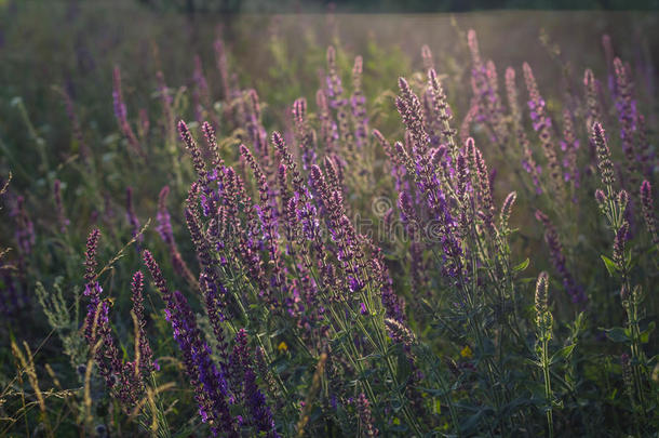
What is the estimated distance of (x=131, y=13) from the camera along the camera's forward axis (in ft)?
33.7

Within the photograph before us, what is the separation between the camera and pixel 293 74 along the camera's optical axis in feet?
20.6

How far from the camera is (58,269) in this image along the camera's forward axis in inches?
164

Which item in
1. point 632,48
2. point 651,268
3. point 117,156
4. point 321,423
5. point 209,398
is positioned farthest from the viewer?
point 632,48

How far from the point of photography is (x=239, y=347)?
1933 millimetres

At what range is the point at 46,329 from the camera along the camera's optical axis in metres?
3.69

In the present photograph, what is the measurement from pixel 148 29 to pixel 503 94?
560cm

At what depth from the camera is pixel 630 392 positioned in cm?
225

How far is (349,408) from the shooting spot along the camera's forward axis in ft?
7.95

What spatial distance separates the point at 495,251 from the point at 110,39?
7472 millimetres

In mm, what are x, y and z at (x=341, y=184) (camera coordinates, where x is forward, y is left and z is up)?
(2859, -61, 170)

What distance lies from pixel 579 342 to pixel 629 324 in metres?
0.72

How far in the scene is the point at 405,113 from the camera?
2.08m

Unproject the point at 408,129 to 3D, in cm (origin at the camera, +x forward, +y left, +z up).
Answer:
(208, -28, 32)

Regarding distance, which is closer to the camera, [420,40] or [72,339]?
[72,339]

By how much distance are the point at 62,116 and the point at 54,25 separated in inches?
135

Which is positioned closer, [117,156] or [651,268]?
[651,268]

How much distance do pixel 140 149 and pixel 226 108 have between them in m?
0.96

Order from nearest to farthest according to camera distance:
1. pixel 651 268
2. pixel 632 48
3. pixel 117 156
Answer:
pixel 651 268 < pixel 117 156 < pixel 632 48

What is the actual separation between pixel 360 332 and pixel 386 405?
321 millimetres

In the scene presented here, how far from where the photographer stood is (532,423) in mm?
2393

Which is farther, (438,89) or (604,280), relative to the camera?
(604,280)

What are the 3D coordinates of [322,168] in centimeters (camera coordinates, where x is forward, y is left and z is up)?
(324, 4, 28)
